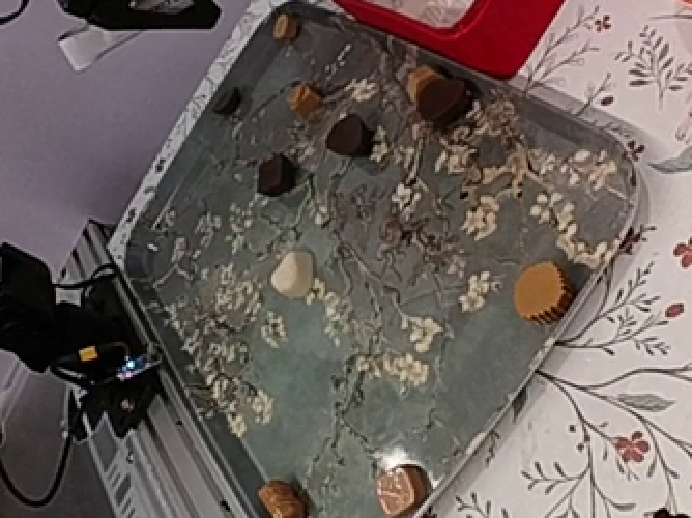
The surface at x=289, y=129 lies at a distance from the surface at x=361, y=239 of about 150 mm.
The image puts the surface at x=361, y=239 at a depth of 465 mm.
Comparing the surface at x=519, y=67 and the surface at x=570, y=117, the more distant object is the surface at x=519, y=67.
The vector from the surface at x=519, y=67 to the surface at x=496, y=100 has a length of 27 mm.
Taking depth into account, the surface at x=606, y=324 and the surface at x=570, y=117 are 113 mm apart.
